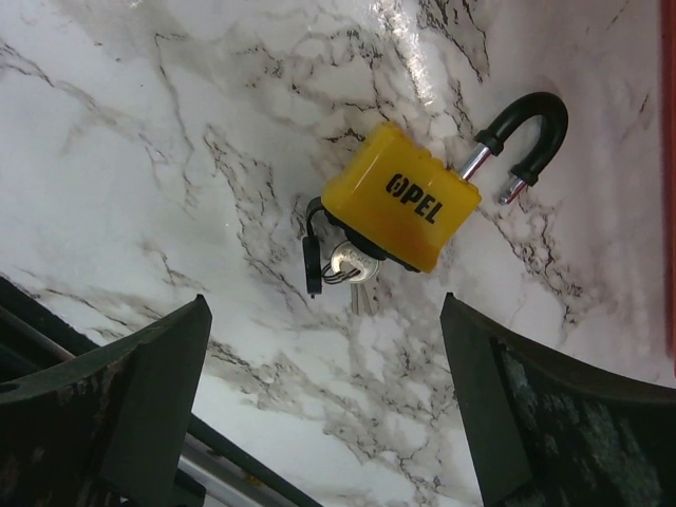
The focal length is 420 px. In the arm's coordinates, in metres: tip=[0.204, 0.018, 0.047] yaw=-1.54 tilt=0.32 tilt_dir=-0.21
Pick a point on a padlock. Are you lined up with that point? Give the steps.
Padlock: pixel (397, 203)
Going straight down, the gripper lands at: (320, 271)
Offset right in the picture: about 0.026 m
Offset up in the picture: about 0.037 m
Picture right, in the arm's axes = (cos(yaw), sin(yaw)) = (cos(-1.54), sin(-1.54)) = (0.031, -1.000)
Picture up, in the arm's axes = (-sin(yaw), cos(yaw)) = (1.000, 0.031)
Move = offset right * picture right + offset up * picture up = 0.026 * (0.031, -1.000) + 0.037 * (1.000, 0.031) = (0.038, -0.025) m
Target = tip + move = (0.204, 0.018) + (0.038, -0.025) = (0.242, -0.007) m
Distance to move = sqrt(0.038^2 + (-0.025)^2) = 0.045 m
Lined up (within 0.02 m)? 0.045 >= 0.02, so no
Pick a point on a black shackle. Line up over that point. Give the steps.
Black shackle: pixel (543, 105)
Going straight down, the gripper lands at: (320, 271)
Offset right in the picture: about 0.081 m
Offset up in the picture: about 0.064 m
Picture right, in the arm's axes = (cos(yaw), sin(yaw)) = (cos(-1.54), sin(-1.54)) = (0.031, -1.000)
Picture up, in the arm's axes = (-sin(yaw), cos(yaw)) = (1.000, 0.031)
Move = offset right * picture right + offset up * picture up = 0.081 * (0.031, -1.000) + 0.064 * (1.000, 0.031) = (0.067, -0.079) m
Target = tip + move = (0.204, 0.018) + (0.067, -0.079) = (0.271, -0.061) m
Distance to move = sqrt(0.067^2 + (-0.079)^2) = 0.104 m
Lined up already (within 0.02 m)? 0.104 >= 0.02, so no
